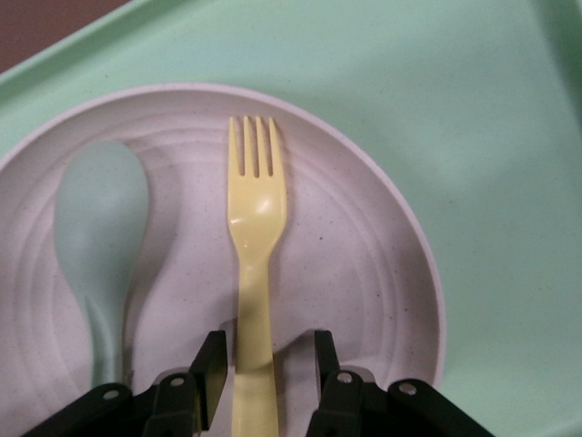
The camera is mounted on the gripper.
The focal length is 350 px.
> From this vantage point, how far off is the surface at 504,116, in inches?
6in
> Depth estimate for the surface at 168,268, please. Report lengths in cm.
16cm
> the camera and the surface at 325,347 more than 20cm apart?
Nope
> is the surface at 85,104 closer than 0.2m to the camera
Yep
